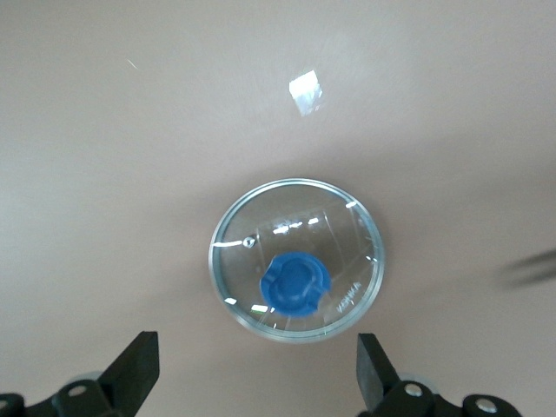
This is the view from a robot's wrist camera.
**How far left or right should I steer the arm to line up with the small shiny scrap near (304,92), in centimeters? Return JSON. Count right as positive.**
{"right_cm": 3.2}

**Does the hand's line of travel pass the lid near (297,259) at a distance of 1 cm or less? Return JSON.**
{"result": false}

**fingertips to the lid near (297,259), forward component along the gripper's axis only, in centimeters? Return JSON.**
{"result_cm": 14.0}

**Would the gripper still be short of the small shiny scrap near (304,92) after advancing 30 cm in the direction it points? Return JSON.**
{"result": false}

